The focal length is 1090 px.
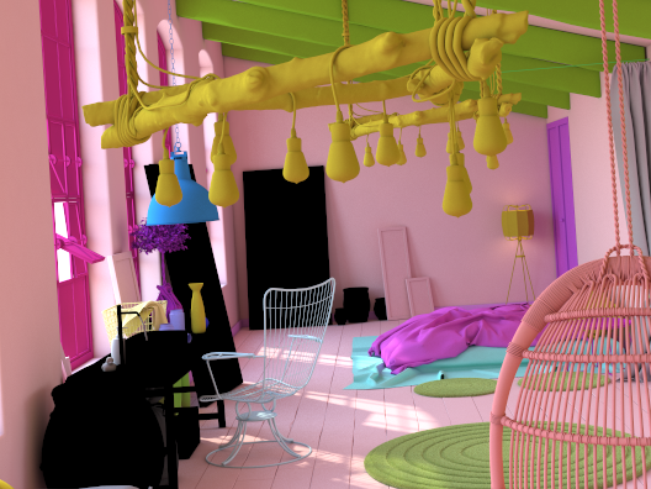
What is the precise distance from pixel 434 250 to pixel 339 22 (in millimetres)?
4709

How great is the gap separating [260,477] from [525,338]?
173 inches

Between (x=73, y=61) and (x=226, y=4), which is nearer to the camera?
(x=73, y=61)

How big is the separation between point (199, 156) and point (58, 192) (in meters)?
5.34

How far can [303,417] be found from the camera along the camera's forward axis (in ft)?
29.9

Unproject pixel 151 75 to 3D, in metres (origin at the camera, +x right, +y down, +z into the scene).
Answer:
(-1.63, -1.57, 10.13)

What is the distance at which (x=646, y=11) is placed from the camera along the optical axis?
7.54 metres

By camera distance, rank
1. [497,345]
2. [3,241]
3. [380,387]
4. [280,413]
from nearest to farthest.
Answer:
[3,241]
[280,413]
[380,387]
[497,345]

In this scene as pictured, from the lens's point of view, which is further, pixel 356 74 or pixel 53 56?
pixel 53 56

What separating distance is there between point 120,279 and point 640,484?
4001mm

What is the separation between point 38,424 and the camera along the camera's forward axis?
6345mm

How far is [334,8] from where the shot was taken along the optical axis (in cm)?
964

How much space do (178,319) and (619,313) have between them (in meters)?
5.73

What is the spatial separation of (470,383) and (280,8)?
3.79 meters

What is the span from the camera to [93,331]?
837 centimetres

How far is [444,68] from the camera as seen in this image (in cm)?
314

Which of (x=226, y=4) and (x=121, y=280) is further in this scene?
(x=226, y=4)

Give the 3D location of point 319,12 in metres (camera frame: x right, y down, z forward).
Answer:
(-0.05, -2.06, 9.64)

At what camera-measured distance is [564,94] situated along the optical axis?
13.4m

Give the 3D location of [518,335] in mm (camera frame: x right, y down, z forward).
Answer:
(567, 265, 3227)

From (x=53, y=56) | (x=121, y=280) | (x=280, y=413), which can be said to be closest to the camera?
(x=53, y=56)

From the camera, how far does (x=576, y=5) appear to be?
756 centimetres

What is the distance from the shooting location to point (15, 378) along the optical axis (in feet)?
19.6
